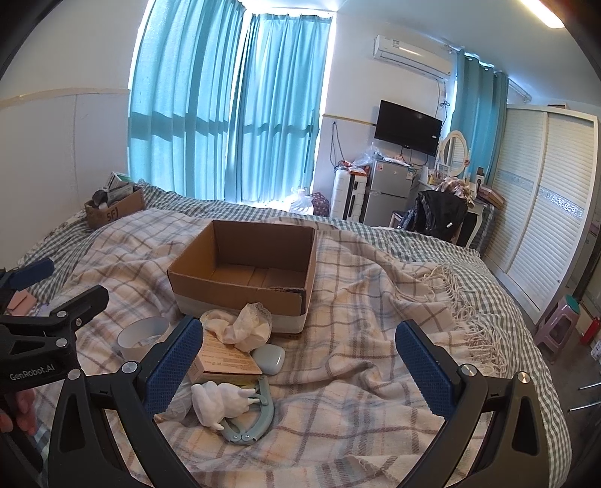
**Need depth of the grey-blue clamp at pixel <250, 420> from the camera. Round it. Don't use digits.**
twenty-one centimetres

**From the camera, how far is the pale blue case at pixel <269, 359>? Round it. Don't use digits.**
thirty-one centimetres

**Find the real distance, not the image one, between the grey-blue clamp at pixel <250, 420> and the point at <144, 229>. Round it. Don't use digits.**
fifty-three centimetres

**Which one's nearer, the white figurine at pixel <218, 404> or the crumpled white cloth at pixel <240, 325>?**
the white figurine

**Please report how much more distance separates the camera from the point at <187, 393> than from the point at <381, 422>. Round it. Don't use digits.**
four centimetres

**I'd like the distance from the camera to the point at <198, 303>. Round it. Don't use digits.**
thirty-three centimetres

